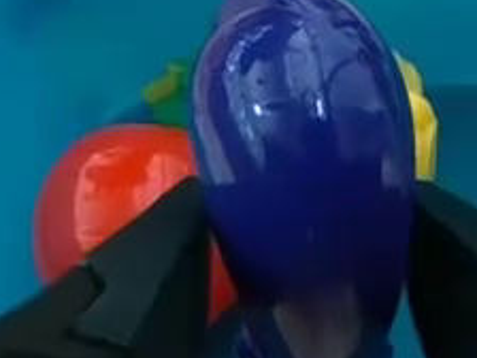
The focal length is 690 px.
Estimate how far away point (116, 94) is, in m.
0.214
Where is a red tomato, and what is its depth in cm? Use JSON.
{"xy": [126, 163], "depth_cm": 16.1}
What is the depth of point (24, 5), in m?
0.176
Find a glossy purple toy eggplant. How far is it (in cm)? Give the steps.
Pixel: (303, 120)
Edge pixels: (207, 205), (409, 205)
Size in pixels = 409 − 207 = 202 px
Physical size ≈ 2.5 cm
Depth = focal length × physical size / size in pixels = 690 × 2.5 / 202 = 8.5 cm
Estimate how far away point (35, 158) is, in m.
0.178
